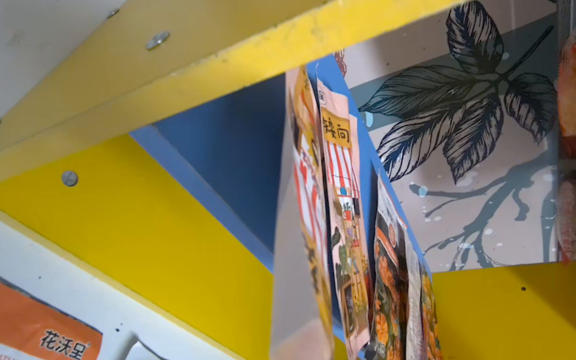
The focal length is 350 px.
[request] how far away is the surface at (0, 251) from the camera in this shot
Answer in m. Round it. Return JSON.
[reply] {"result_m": 0.21}
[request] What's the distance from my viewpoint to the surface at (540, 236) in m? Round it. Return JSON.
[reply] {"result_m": 0.66}
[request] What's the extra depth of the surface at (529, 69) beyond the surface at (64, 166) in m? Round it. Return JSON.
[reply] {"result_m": 0.20}
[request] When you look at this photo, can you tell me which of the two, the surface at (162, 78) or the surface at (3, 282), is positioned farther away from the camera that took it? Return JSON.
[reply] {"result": "surface at (3, 282)"}
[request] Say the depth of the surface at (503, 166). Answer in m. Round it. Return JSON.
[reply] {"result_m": 0.57}
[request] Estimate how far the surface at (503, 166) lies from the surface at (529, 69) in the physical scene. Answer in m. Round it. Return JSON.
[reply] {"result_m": 0.18}
